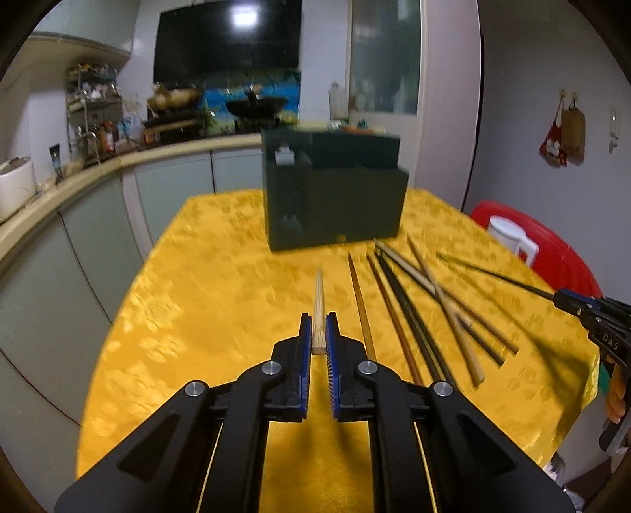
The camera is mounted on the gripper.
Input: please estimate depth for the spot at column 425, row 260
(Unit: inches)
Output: ~13.3 inches
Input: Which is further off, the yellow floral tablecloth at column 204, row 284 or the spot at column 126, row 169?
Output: the spot at column 126, row 169
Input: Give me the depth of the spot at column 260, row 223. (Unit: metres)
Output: ~0.418 metres
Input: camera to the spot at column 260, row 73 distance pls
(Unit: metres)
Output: ~1.111 metres
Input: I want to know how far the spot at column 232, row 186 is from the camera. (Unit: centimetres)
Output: ~95.4 centimetres
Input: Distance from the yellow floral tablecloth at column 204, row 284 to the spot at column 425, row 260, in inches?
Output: ~12.1 inches
